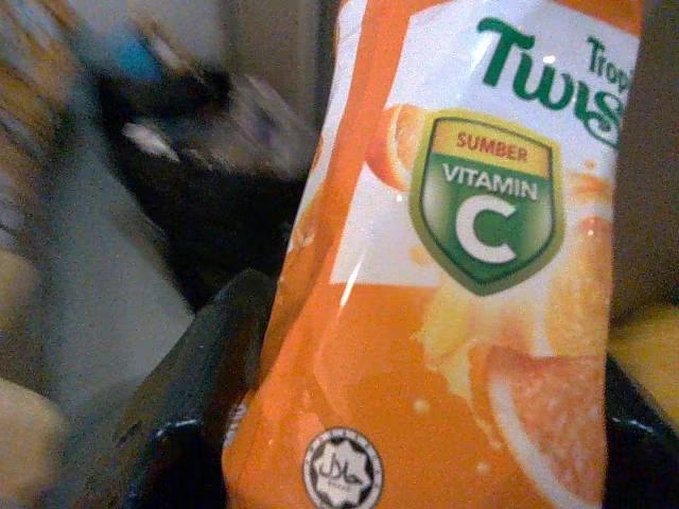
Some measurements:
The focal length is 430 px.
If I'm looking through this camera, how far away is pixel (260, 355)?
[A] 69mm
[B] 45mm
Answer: A
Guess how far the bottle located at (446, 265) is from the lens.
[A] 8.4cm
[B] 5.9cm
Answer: B
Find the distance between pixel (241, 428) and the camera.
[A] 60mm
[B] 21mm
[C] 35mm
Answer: A
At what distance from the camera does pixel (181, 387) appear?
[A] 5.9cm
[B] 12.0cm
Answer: A
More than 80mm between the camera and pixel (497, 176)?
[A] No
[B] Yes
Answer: A
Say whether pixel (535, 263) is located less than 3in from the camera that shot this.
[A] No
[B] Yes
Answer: B
